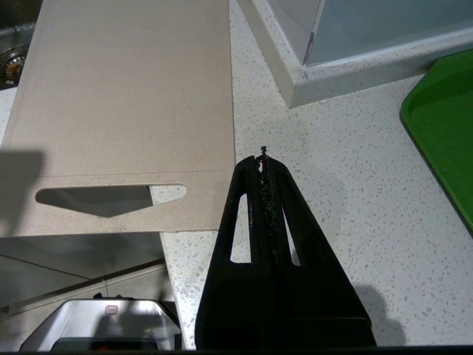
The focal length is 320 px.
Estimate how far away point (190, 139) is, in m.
0.34
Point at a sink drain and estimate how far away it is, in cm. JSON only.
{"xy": [6, 69], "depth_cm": 71.2}
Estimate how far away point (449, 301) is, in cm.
26.3
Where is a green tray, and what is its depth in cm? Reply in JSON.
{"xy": [472, 107], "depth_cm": 34.3}
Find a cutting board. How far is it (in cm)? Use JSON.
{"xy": [120, 122], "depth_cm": 35.0}
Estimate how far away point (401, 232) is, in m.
0.29
